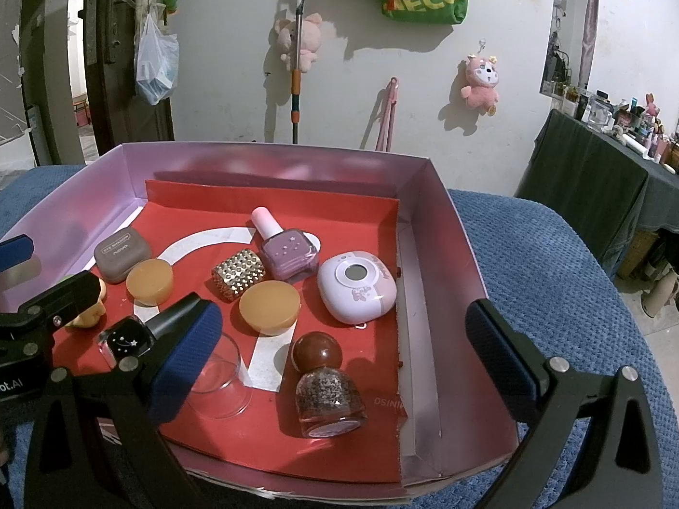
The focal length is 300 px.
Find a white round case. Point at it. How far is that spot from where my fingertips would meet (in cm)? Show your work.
Where the fingertips would meet: at (345, 298), depth: about 12.9 cm
White round case: at (356, 286), depth: about 17.3 cm
Forward = object depth - fingertip depth = 17.3 - 12.9 = 4.4 cm
Right of the fingertips: about 0.7 cm
Down from the fingertips: about 0.5 cm
Distance = sqrt(forward^2 + right^2 + down^2) = sqrt(4.4^2 + 0.7^2 + 0.5^2) = 4.5 cm
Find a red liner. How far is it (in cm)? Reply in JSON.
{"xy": [263, 438], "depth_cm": 11.3}
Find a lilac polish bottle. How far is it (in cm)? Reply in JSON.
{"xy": [287, 253], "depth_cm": 20.4}
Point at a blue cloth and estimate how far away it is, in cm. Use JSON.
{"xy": [544, 279], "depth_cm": 22.1}
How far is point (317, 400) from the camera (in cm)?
11.2
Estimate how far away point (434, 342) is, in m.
0.16
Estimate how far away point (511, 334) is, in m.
0.08
